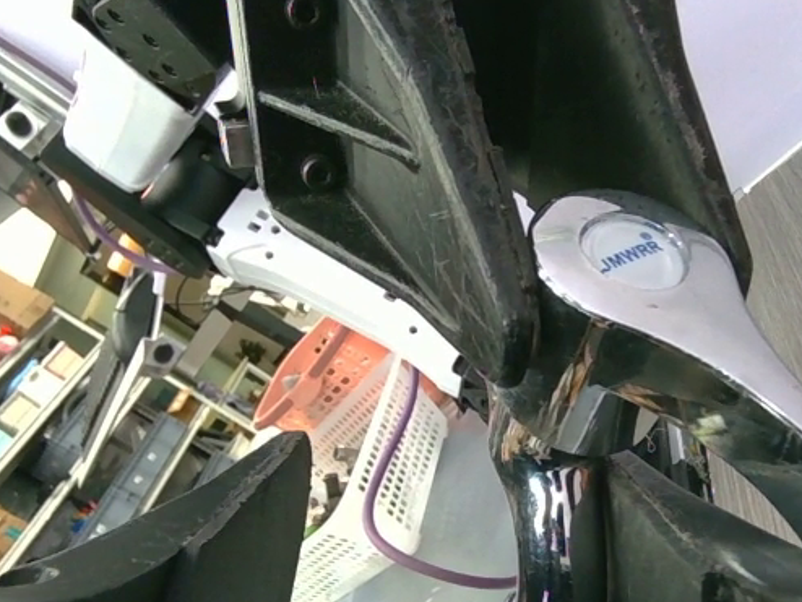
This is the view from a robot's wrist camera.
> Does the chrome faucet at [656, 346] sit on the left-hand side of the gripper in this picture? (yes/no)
No.
